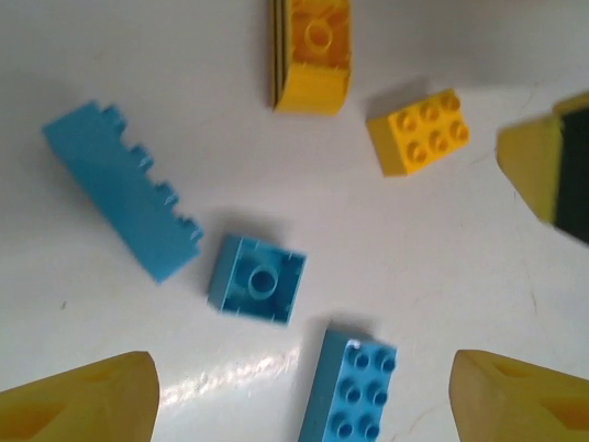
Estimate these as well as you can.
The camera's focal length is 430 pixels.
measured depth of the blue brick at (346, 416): 0.203 meters
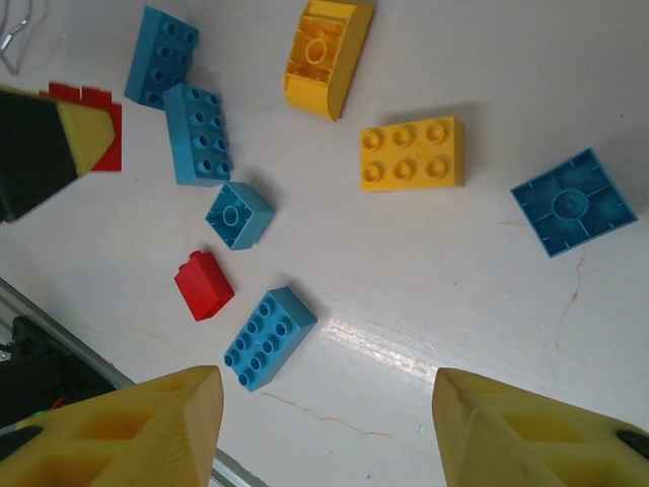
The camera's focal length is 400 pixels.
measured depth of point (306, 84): 0.216 meters
